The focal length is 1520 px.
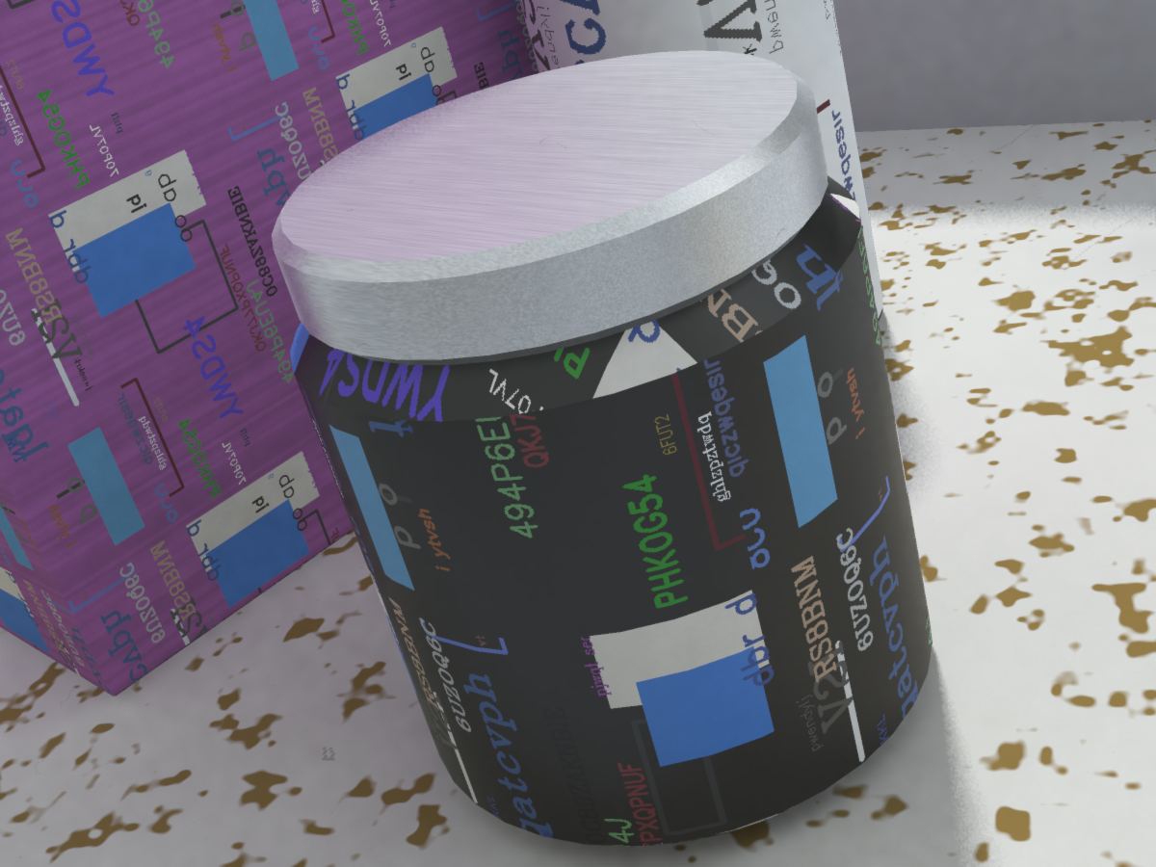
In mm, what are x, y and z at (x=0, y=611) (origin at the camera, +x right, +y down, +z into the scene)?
(-126, 39, 331)

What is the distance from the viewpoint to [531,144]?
0.216m

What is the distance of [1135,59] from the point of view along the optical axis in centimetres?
42.3

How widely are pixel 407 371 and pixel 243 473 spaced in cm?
12.9

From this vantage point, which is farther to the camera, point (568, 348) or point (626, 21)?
point (626, 21)

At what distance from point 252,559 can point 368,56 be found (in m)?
0.109

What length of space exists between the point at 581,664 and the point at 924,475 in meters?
0.118

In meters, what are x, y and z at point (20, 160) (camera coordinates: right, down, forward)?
(-0.099, -0.049, 0.270)

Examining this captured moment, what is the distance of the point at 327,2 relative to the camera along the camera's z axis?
30.9cm

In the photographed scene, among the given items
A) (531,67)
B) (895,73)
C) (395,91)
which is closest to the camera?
(395,91)

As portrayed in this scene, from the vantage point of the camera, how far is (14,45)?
266 mm

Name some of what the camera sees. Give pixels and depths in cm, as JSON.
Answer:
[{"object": "jar", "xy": [617, 441], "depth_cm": 19.0}]

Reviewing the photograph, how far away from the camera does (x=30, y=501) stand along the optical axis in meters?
0.283

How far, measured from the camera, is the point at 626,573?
0.654ft

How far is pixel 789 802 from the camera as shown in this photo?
222 mm

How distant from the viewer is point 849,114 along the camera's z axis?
335 mm

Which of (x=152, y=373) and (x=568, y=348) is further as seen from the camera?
(x=152, y=373)

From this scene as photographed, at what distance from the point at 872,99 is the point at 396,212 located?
0.987ft
